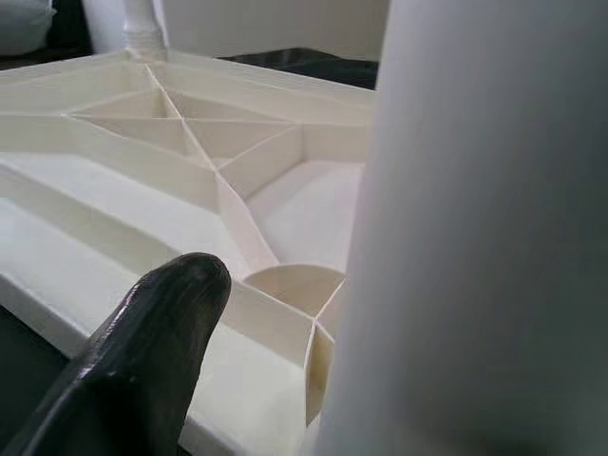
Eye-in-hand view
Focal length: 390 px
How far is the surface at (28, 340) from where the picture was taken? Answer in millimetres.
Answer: Roughly 183 millimeters.
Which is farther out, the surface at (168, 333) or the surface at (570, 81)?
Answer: The surface at (168, 333).
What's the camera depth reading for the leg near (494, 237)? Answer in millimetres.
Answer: Roughly 50 millimeters.
